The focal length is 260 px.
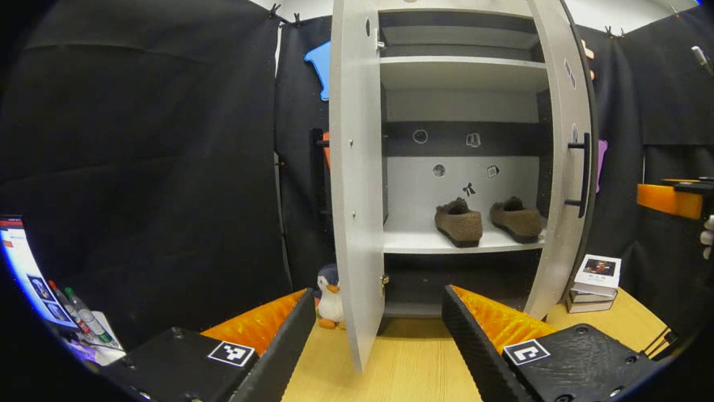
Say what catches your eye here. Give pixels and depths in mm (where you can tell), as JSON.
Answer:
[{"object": "shoe cabinet", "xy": [465, 150], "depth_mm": 708}, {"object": "wooden table", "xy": [412, 377]}, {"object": "toy penguin", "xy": [330, 296], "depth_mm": 721}]

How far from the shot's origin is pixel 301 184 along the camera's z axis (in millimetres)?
1133

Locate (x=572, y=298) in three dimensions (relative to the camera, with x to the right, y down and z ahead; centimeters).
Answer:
(67.4, 38.3, 56.3)

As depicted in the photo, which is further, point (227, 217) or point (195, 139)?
point (227, 217)

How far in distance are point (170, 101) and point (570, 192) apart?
1.03 m

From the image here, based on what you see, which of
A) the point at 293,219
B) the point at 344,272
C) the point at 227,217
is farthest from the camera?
the point at 293,219

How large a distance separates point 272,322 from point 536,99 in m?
0.89

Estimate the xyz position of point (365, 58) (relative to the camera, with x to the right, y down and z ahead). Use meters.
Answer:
(0.009, -0.249, 0.344)

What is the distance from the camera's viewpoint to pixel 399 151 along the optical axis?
2.464ft

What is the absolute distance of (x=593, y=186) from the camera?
1.227 feet

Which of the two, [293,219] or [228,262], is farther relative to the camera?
[293,219]

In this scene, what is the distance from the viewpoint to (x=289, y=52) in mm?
979

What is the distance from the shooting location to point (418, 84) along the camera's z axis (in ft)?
2.11

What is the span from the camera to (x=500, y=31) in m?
0.46

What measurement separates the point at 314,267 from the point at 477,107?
1.07 meters

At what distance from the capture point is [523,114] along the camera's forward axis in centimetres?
63.7

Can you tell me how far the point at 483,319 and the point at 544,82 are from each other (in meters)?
0.69

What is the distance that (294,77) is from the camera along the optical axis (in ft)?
3.32
